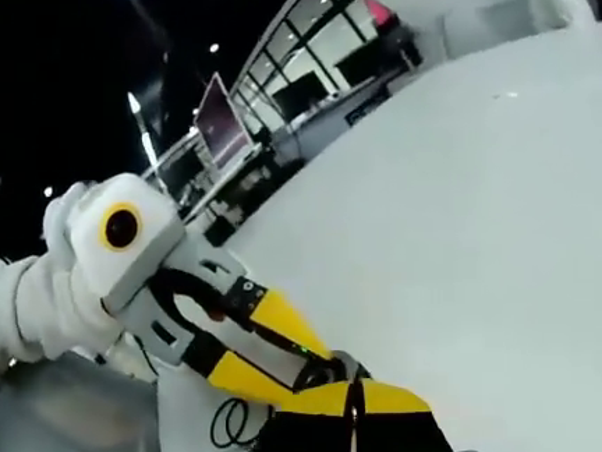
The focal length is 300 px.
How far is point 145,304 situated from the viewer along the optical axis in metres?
0.163

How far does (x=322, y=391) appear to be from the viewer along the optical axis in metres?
0.088

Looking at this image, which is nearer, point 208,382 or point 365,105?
point 208,382

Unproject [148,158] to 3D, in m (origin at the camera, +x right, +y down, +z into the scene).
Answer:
(-2.721, -1.174, 4.603)

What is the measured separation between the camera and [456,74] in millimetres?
598

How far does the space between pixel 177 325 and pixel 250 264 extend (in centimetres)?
26.1

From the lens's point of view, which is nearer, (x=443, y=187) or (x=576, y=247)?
(x=576, y=247)

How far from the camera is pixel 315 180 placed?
0.546 meters

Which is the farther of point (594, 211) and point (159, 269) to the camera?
point (159, 269)

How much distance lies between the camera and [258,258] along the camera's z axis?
408 millimetres

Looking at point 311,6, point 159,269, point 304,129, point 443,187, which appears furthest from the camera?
point 311,6

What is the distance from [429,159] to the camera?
0.982 ft

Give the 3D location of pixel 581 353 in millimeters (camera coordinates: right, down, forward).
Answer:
(106, 50, 66)

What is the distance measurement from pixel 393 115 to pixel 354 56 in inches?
114.16

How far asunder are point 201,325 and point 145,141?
482.1cm

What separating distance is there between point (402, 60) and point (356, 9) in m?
1.236

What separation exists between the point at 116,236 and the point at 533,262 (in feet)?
0.752

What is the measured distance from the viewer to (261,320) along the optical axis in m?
0.149

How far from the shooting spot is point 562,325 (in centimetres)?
8.2

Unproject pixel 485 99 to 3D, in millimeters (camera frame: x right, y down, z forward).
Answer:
(260, -190, 339)

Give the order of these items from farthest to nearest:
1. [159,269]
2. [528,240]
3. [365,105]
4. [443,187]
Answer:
[365,105], [443,187], [159,269], [528,240]

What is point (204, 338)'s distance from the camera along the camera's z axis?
14.6 cm

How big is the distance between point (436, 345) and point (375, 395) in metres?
0.058
